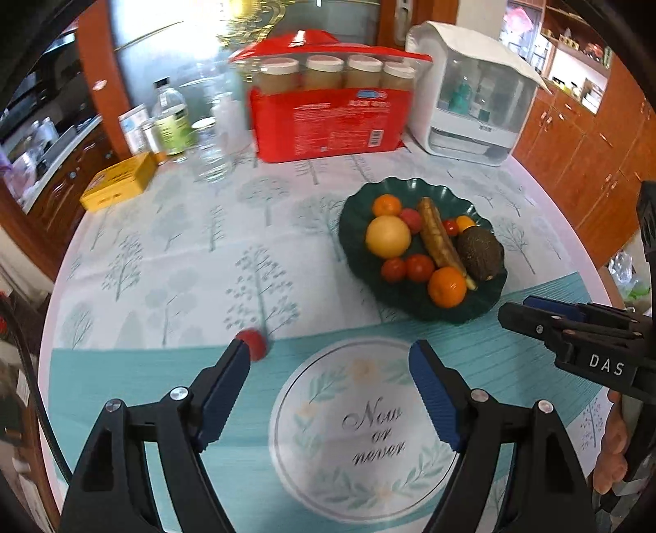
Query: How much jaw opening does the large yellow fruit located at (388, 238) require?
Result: 0.053 m.
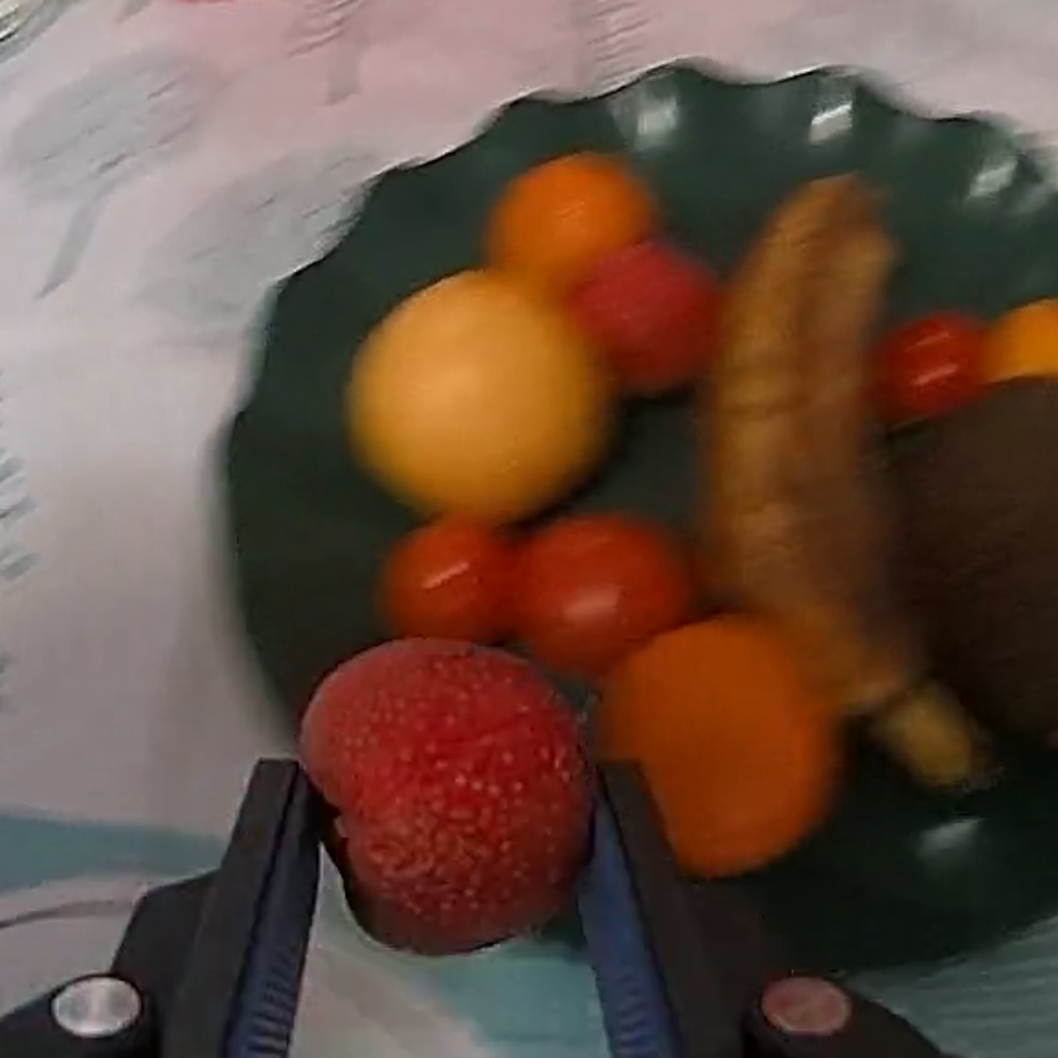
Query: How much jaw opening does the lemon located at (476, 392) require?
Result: 0.053 m.
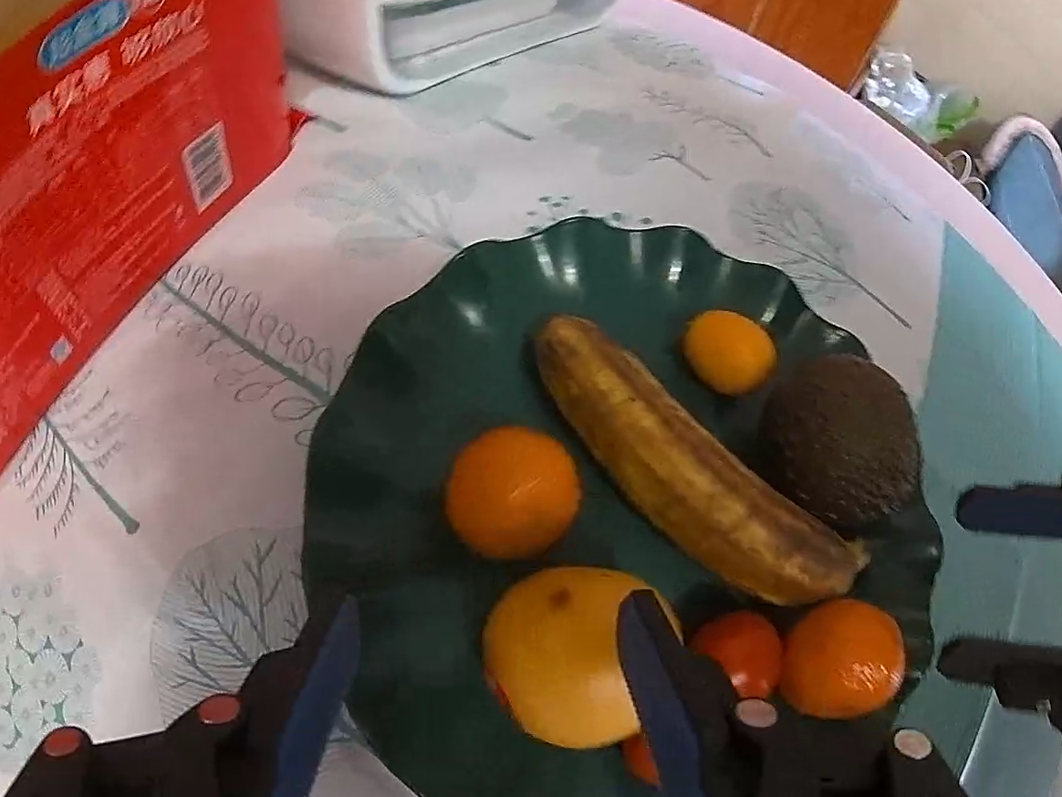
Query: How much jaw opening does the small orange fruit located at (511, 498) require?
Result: 0.039 m.
